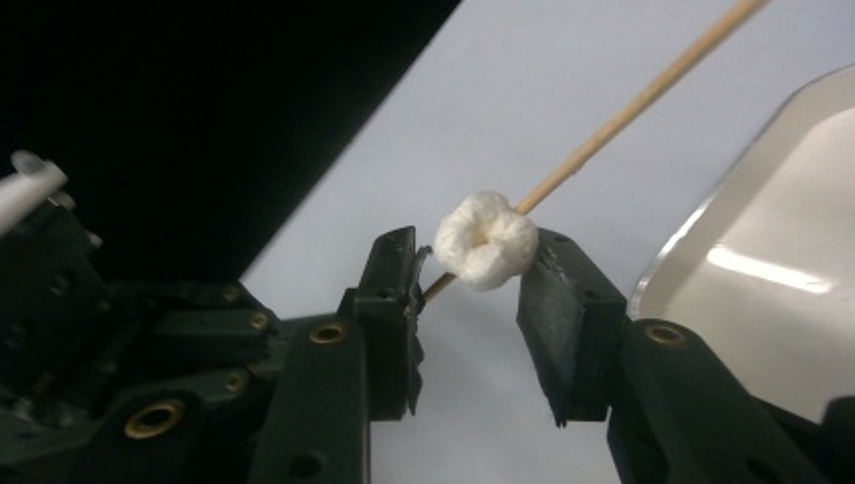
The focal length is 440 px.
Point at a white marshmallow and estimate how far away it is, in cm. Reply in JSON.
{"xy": [484, 245], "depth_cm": 8.6}
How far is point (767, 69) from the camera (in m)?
0.21
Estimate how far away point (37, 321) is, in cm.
13.8
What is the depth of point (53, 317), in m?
0.14
